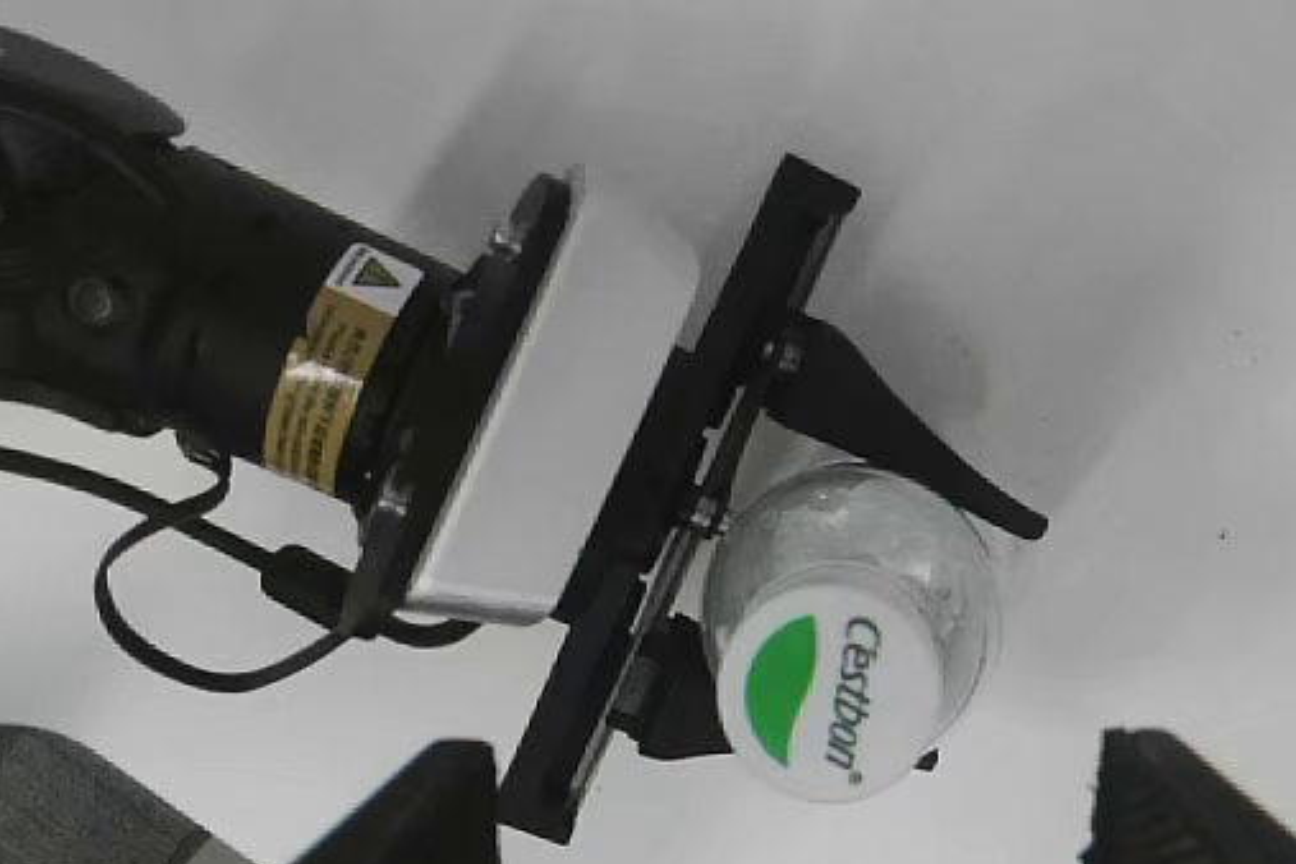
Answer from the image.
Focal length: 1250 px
- estimated width of the white cap seen at (826, 676): 3.1 cm
- the bottle seen at (849, 586) camera range: 17.4 cm
